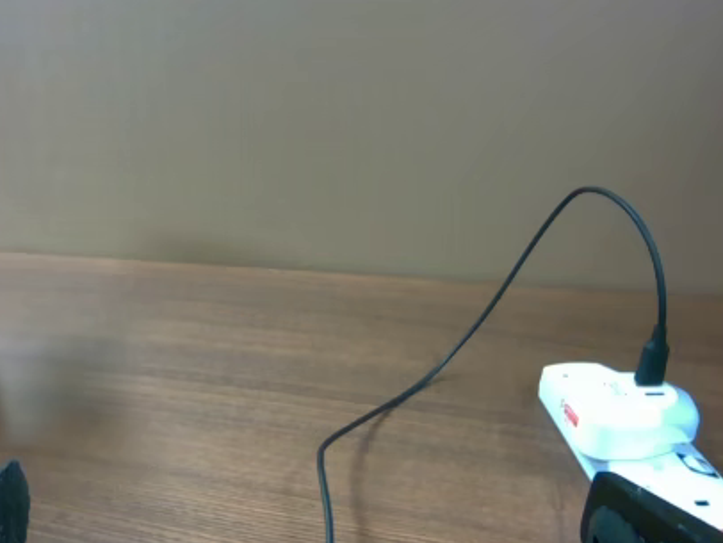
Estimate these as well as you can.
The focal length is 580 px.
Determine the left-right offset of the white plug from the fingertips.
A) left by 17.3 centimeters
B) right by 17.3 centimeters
B) right by 17.3 centimeters
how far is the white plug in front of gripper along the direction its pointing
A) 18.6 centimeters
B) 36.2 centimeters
A) 18.6 centimeters
